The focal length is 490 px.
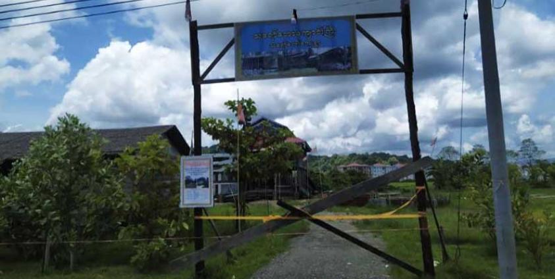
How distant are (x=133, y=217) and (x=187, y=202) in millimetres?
3121

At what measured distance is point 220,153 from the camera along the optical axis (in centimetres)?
1452

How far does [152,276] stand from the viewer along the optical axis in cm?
958

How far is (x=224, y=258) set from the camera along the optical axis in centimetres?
1046

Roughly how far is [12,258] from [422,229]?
983 cm

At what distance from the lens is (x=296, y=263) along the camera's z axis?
399 inches

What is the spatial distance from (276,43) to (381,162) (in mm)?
48955

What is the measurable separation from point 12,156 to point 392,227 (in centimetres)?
1421

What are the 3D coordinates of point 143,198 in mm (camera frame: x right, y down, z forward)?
(-2908, 1282, 10688)

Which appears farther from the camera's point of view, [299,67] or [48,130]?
[48,130]

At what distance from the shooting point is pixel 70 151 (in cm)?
1084

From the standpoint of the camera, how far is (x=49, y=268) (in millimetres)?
10469

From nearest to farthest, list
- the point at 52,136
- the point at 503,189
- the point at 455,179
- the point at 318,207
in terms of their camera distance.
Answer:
1. the point at 503,189
2. the point at 318,207
3. the point at 52,136
4. the point at 455,179

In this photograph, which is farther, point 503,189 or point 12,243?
point 12,243

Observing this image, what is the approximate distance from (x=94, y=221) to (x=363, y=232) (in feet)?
25.9

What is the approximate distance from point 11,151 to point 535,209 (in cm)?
1850

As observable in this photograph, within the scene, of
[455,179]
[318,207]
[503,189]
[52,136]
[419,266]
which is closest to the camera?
[503,189]

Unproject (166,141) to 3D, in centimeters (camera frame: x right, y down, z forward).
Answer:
(-251, 5, 1109)

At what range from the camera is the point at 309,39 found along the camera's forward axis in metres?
8.36

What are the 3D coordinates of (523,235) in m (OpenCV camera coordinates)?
(4.98, 1.94, 9.96)

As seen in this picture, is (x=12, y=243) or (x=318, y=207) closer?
(x=318, y=207)

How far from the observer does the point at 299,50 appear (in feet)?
27.3

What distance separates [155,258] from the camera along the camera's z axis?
33.5 feet
